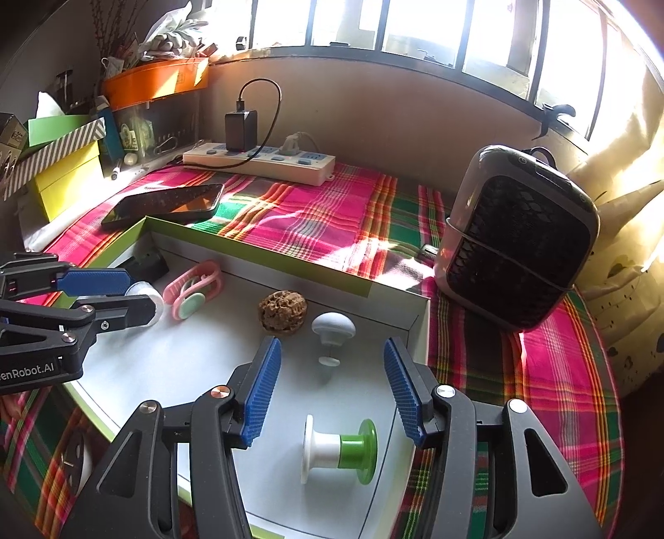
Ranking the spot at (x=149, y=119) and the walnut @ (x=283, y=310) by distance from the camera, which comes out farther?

the spot at (x=149, y=119)

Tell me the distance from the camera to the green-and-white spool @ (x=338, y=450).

9.1 centimeters

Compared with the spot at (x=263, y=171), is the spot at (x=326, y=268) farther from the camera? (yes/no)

no

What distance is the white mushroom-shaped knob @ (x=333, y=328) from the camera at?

14.1 centimeters

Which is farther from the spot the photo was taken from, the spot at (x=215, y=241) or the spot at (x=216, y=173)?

the spot at (x=216, y=173)

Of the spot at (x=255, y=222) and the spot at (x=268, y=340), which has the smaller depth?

the spot at (x=268, y=340)

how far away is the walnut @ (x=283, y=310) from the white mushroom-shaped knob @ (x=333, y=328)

2.9 centimeters

